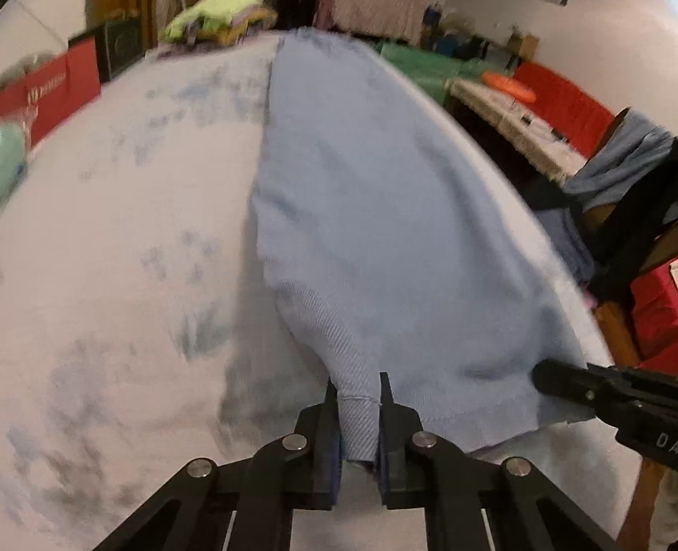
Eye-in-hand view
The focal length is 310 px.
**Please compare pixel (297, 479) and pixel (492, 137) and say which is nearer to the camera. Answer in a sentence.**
Pixel (297, 479) sits closer.

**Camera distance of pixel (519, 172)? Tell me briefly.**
Somewhere near 1.525 m.

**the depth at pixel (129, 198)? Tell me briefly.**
0.240 m.

